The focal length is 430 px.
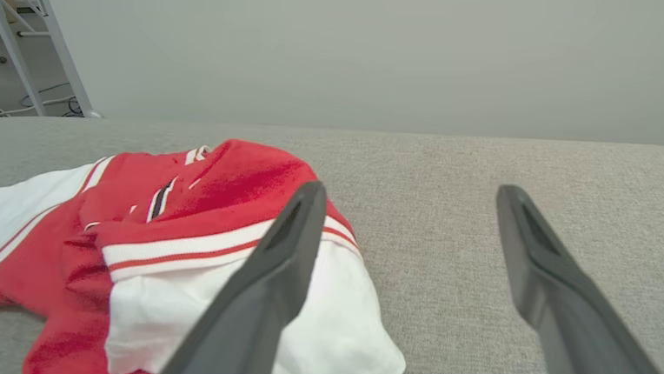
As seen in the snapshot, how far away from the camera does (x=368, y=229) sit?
303 mm

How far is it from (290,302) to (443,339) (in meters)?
0.164

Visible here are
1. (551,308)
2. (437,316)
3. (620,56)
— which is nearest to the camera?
(551,308)

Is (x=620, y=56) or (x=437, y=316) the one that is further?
(x=620, y=56)

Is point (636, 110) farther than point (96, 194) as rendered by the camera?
Yes

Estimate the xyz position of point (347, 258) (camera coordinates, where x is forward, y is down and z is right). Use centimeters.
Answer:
(21.3, 3.5, 0.8)

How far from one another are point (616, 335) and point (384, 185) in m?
0.287

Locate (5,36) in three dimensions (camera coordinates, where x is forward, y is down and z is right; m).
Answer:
(1.365, -0.451, -0.973)

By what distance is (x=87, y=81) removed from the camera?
0.839 metres

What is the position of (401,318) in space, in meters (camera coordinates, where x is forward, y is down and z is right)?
(0.238, 0.073, 0.039)

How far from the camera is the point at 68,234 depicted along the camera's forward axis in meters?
0.302

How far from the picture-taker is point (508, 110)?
2.015 ft

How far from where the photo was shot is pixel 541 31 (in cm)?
53.4

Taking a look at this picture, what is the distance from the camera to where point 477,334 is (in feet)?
0.737

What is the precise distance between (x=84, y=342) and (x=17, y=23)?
3037 millimetres

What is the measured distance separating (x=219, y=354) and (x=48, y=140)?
0.507 meters

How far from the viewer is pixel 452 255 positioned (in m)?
0.274

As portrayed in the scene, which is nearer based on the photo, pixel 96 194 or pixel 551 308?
pixel 551 308

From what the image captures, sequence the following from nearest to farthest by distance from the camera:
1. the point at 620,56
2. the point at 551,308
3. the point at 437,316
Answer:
the point at 551,308 < the point at 437,316 < the point at 620,56

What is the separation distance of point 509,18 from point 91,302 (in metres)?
0.554

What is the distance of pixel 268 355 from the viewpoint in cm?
7.7

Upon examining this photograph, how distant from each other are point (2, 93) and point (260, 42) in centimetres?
161.5

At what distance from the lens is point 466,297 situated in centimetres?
24.4
